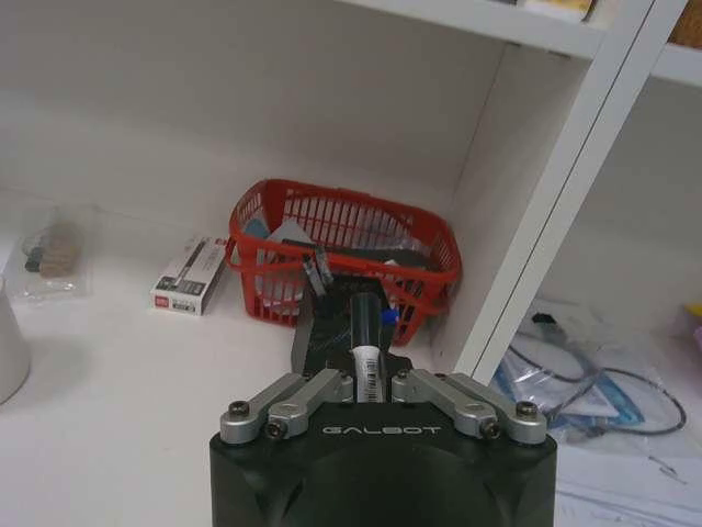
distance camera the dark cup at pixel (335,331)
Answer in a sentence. Along the camera's viewing axis, the dark cup at pixel (335,331) is 35.3 centimeters out.
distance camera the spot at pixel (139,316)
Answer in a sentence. Along the camera's viewing axis, the spot at pixel (139,316) is 46.1 centimeters out.
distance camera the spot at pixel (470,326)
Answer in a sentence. Along the camera's viewing axis, the spot at pixel (470,326) is 39.3 centimeters out.
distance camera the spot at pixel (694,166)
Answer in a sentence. Along the camera's viewing axis, the spot at pixel (694,166) is 51.9 centimeters out.
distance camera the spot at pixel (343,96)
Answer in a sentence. Along the camera's viewing axis, the spot at pixel (343,96) is 51.9 centimeters out.
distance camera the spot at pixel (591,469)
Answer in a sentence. Along the camera's viewing axis, the spot at pixel (591,469) is 39.4 centimeters out.
